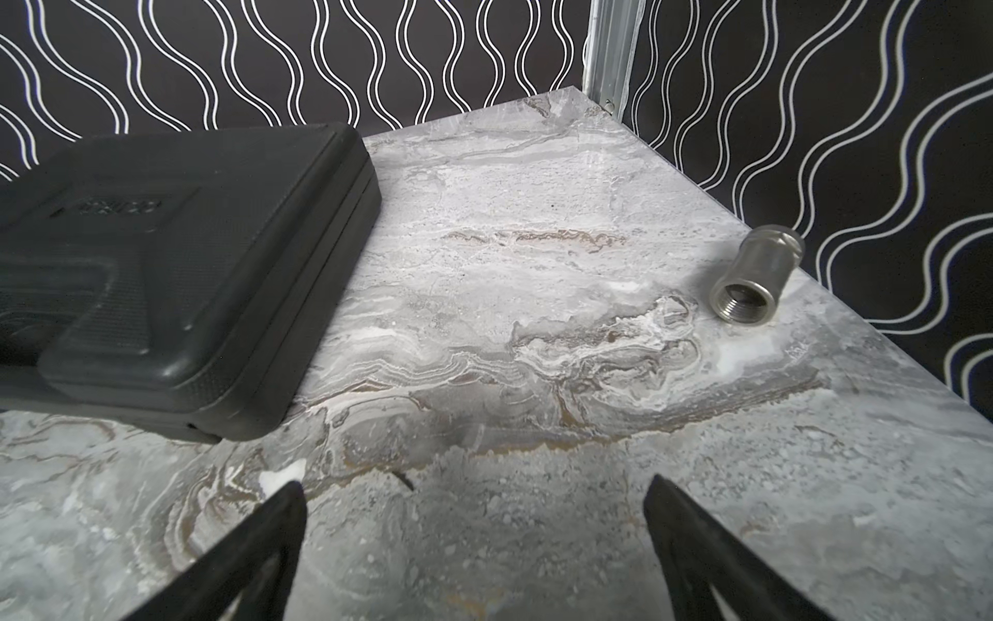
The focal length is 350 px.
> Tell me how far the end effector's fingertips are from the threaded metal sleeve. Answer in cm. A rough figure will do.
The separation between the fingertips and the threaded metal sleeve measures 16 centimetres.
